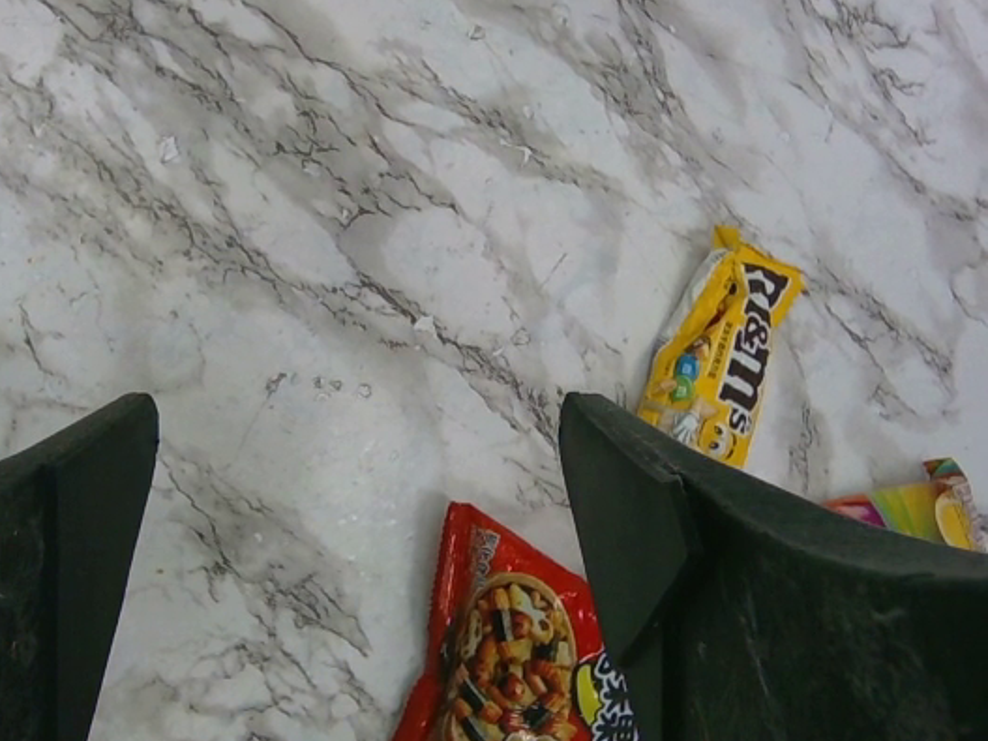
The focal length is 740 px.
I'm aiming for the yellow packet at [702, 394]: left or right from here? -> right
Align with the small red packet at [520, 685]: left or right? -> right
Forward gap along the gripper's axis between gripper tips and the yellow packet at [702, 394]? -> 8.9 centimeters
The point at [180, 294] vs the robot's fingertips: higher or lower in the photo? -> higher
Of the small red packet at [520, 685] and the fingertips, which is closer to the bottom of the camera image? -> the small red packet at [520, 685]
